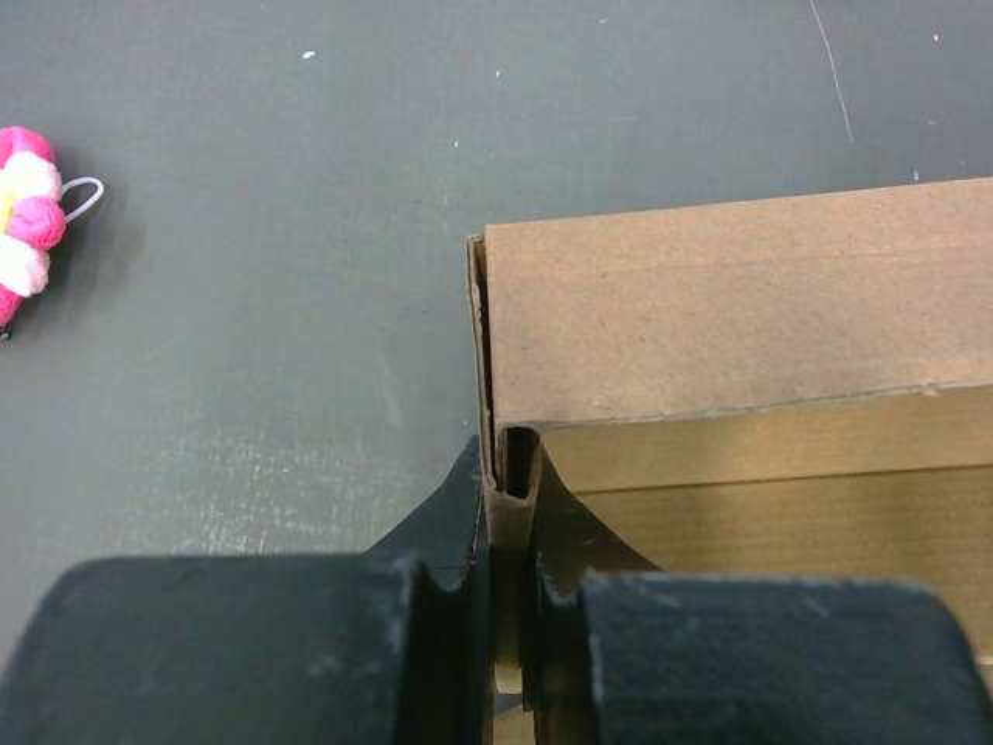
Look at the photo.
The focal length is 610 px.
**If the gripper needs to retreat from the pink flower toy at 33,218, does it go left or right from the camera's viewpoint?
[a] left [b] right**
[b] right

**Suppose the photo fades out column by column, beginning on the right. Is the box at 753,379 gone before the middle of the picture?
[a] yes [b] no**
[a] yes

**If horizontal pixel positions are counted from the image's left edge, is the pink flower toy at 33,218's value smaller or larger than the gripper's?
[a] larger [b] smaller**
[b] smaller

